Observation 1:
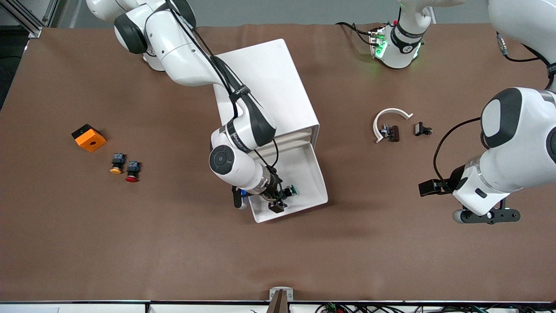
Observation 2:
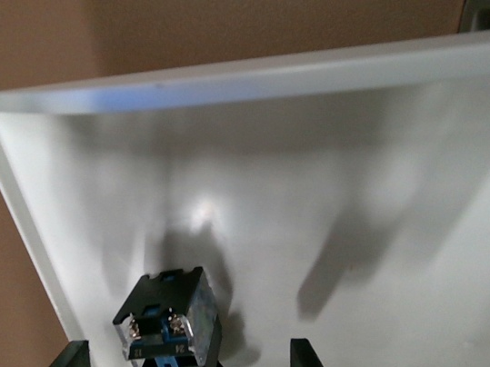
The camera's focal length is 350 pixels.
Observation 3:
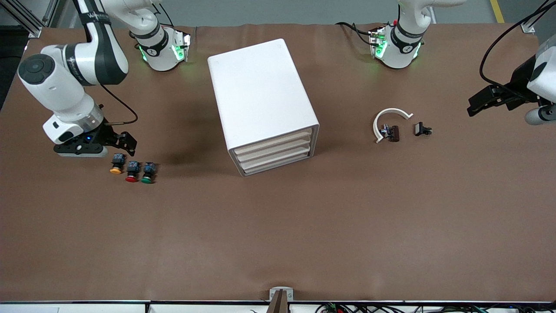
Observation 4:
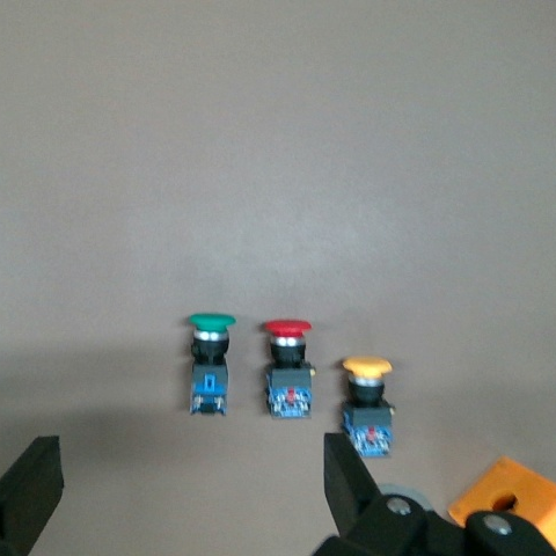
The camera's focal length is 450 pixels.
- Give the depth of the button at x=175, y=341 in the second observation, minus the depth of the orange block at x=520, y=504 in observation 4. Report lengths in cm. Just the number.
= -21.4
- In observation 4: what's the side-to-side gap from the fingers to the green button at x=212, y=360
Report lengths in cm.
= 0.5 right
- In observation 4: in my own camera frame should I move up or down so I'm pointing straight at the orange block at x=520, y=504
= down
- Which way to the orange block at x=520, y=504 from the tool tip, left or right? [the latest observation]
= right
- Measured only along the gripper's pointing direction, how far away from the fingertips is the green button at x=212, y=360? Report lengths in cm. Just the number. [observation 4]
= 18.9
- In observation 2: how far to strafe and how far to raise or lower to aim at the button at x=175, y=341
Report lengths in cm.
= 0.3 left and 1.9 up
